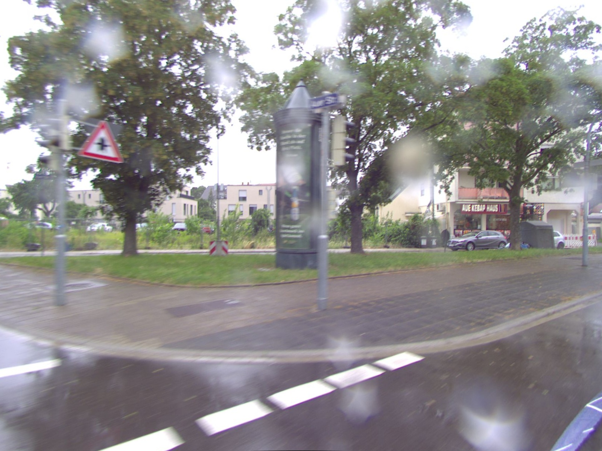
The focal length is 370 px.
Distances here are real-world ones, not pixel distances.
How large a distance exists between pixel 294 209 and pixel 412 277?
3.57 meters

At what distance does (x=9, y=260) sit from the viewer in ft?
42.1

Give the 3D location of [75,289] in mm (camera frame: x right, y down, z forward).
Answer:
(-4579, 1255, 7566)

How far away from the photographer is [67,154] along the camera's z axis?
6772mm

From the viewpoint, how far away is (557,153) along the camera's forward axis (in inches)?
721

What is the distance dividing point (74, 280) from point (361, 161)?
1144cm

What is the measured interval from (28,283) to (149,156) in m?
5.36

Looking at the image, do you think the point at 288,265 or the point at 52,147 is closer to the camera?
the point at 52,147

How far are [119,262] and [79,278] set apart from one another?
2686 millimetres

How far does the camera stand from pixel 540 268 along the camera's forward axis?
11861 mm

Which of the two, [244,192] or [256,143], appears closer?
[256,143]

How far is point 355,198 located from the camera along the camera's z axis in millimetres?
14531

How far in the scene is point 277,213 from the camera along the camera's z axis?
10.9 meters

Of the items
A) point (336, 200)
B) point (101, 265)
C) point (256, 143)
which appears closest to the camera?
point (336, 200)

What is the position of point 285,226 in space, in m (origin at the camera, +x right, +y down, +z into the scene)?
(-0.43, 0.03, 10.53)

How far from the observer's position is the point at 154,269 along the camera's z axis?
9.98 meters

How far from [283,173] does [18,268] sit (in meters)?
8.77

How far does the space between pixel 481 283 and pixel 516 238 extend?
39.2ft

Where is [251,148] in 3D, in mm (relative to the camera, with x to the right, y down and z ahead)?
(-2171, -3263, 16438)

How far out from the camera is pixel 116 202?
13.2m

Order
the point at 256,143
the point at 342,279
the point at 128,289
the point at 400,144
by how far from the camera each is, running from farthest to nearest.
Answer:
the point at 256,143 → the point at 400,144 → the point at 342,279 → the point at 128,289

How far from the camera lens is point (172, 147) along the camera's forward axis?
12864 millimetres

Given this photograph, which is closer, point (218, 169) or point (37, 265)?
point (37, 265)
